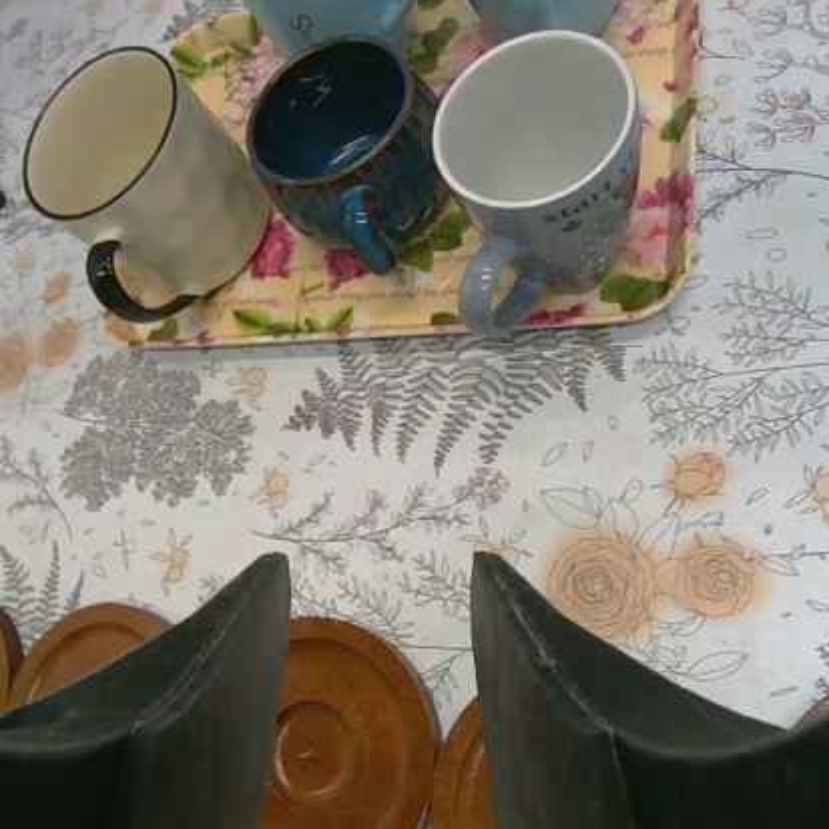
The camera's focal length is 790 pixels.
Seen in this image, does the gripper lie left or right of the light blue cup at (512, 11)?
Left
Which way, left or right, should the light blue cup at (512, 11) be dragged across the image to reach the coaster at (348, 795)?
Left
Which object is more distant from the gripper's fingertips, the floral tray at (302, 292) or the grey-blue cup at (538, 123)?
The floral tray
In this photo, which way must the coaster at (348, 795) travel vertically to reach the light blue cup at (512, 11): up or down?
Up
